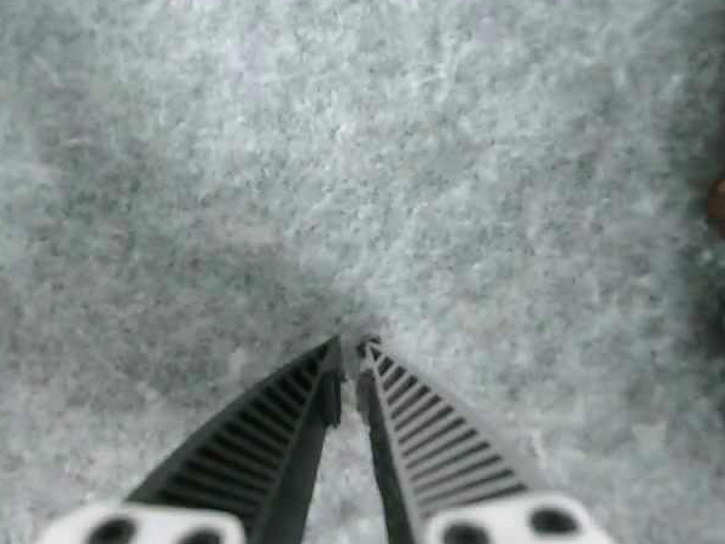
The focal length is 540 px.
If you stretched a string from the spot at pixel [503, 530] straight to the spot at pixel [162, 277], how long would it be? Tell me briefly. Estimated: 9 cm.
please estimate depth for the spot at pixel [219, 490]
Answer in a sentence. I'd say 8 cm.
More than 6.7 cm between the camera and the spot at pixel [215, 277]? Yep.
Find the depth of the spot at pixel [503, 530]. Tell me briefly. Estimated at 7 cm.
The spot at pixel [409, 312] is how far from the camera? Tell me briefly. 12 cm, roughly.
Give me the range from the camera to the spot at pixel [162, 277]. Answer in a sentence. The depth is 12 cm.
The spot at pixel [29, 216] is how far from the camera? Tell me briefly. Looks like 13 cm.
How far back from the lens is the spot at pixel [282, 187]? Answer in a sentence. I'd say 12 cm.
